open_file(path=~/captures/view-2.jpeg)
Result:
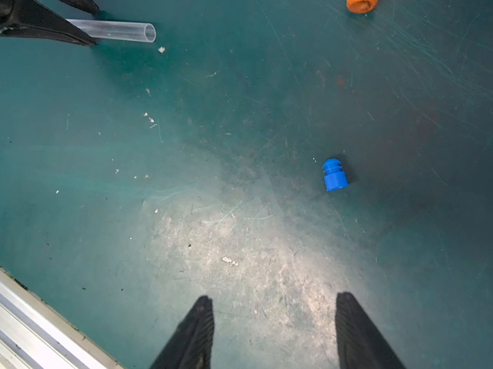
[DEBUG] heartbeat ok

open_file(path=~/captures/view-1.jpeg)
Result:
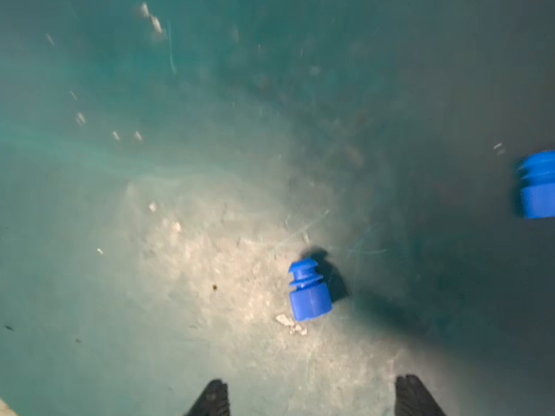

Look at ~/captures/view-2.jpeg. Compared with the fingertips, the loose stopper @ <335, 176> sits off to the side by 4.6 centimeters right.
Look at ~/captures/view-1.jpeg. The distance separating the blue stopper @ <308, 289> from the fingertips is 5.1 centimeters.
